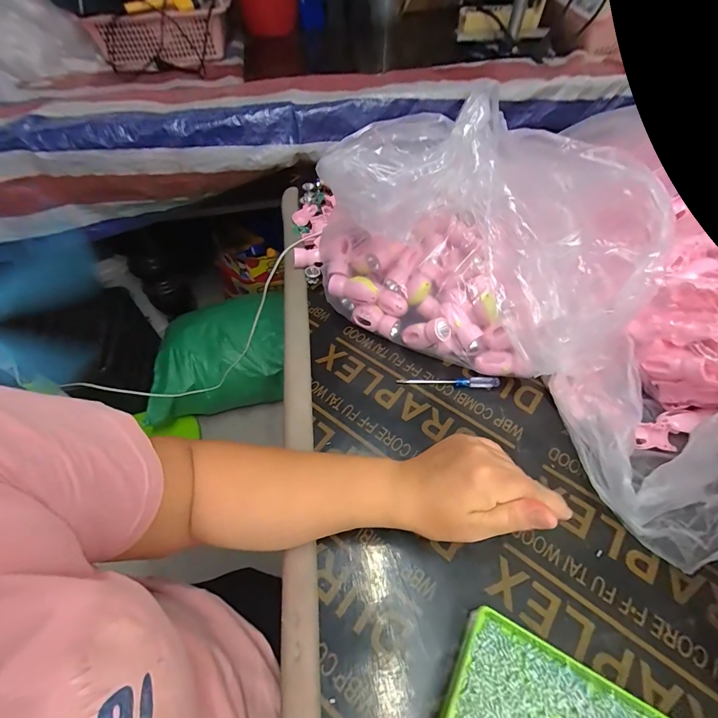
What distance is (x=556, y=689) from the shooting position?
284 mm

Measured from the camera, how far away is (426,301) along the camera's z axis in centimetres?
48.6

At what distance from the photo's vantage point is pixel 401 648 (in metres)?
0.314

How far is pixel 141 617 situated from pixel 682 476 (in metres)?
0.467

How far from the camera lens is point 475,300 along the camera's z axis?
0.426 metres

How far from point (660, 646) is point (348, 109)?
2.832 ft

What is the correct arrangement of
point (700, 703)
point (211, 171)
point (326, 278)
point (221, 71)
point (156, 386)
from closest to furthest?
point (700, 703) → point (326, 278) → point (211, 171) → point (221, 71) → point (156, 386)

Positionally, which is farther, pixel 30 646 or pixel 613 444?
pixel 613 444

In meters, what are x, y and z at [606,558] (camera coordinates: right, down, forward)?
(0.240, 0.193, 0.349)

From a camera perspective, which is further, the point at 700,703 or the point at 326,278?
the point at 326,278

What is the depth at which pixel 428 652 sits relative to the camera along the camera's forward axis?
31.2 cm

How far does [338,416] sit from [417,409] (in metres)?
0.098

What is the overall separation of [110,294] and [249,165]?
728 mm

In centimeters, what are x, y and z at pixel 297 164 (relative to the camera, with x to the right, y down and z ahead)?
(-12.5, -39.3, 72.8)

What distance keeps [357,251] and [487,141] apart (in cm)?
20.0

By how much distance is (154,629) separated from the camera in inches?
8.38

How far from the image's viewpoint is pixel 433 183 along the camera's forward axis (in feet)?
1.172

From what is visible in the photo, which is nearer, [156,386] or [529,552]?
[529,552]

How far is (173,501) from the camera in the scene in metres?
0.308

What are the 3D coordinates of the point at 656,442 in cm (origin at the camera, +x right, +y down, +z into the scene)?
(33.3, 9.3, 40.4)

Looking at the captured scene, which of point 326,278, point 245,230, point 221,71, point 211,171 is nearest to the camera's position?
point 326,278

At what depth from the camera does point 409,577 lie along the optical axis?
343mm

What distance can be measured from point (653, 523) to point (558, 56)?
90.5 cm
